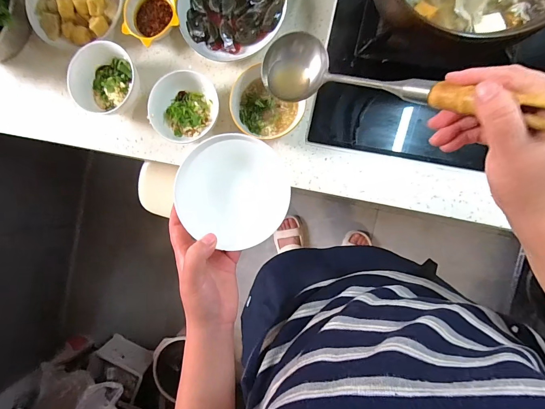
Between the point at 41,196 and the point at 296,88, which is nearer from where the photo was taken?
the point at 296,88

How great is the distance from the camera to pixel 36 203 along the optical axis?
1.118 meters

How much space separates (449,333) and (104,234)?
1.555 metres

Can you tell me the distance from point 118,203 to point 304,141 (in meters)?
1.249

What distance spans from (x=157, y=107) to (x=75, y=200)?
1.039m

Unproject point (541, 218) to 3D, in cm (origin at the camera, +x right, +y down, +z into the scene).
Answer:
(21.6, 1.1, 28.1)

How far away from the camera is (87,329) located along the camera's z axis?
1441 millimetres

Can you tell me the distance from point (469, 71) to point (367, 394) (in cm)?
27.8

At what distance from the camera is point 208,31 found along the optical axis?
1.862 ft

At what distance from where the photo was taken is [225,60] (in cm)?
57.6

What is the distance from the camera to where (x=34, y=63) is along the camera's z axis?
601mm

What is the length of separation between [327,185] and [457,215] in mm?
226

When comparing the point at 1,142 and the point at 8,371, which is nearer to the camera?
the point at 1,142

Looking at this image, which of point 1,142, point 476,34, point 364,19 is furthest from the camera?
point 1,142

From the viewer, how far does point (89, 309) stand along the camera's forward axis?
57.24 inches

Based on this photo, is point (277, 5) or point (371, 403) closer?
point (371, 403)

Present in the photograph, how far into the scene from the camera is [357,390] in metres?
0.227

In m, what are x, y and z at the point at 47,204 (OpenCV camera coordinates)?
(-0.923, -0.002, 1.173)

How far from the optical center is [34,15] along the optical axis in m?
0.560

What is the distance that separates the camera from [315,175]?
1.960 feet

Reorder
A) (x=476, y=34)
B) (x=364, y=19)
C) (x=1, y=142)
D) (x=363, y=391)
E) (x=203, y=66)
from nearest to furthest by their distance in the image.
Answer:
(x=363, y=391) → (x=476, y=34) → (x=364, y=19) → (x=203, y=66) → (x=1, y=142)

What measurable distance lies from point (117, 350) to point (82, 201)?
0.690 metres

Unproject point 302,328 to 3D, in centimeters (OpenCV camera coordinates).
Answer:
(3.3, 14.5, 37.0)
